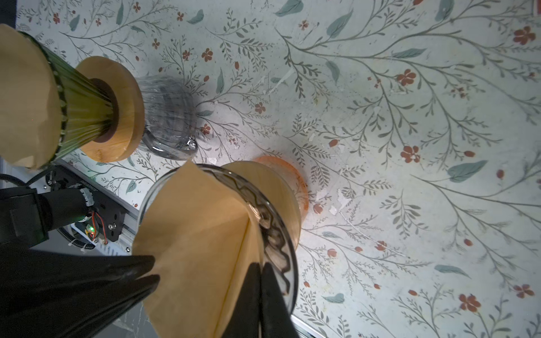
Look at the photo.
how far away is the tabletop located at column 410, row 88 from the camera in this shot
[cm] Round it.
20 centimetres
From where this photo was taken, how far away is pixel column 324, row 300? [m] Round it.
0.26 metres
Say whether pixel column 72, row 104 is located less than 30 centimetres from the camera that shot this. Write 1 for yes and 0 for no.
1
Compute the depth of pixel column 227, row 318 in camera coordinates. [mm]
120 millimetres
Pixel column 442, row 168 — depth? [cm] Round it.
20 centimetres
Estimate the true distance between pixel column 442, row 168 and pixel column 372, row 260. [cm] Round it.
12 centimetres
